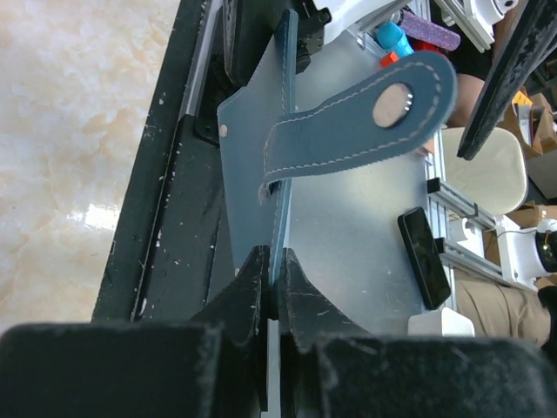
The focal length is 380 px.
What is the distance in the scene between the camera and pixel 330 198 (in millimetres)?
542

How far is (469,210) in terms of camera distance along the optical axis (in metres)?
0.804

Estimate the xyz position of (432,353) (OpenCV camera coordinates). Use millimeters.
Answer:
(13, 12, 32)

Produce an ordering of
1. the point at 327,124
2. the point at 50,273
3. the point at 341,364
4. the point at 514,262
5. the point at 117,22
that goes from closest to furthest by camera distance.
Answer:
the point at 341,364, the point at 327,124, the point at 50,273, the point at 117,22, the point at 514,262

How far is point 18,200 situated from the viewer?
29.0 centimetres

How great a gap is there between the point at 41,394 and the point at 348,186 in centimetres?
56.5

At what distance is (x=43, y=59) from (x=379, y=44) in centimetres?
63.1

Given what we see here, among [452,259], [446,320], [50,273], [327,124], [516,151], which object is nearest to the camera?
[327,124]

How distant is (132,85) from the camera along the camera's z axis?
381mm

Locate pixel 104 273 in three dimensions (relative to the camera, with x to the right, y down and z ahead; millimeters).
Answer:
(-150, 56, 319)

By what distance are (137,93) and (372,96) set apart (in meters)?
0.350

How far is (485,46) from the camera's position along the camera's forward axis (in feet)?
3.933

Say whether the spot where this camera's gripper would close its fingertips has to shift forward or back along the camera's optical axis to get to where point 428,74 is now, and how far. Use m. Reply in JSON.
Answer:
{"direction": "back", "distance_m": 0.073}

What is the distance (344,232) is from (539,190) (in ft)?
15.922

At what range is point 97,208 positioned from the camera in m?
0.328

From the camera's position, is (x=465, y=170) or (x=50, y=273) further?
(x=465, y=170)

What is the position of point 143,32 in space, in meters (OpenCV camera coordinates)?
(-0.147, -0.192, 0.404)

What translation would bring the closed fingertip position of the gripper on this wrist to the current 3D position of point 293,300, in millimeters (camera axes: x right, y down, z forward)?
(6, 3, -58)

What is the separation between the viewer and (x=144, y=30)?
1.331 ft

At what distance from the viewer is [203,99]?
0.428m

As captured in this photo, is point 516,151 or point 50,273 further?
point 516,151

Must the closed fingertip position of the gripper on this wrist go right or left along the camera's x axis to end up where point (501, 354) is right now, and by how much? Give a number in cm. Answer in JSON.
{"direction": "right", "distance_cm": 2.2}

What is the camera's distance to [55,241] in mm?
300

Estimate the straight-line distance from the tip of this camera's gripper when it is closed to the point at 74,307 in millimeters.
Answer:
228

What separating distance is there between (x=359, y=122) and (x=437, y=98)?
0.80 inches

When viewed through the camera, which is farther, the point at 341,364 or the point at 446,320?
the point at 446,320

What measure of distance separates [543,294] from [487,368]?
1.075 meters
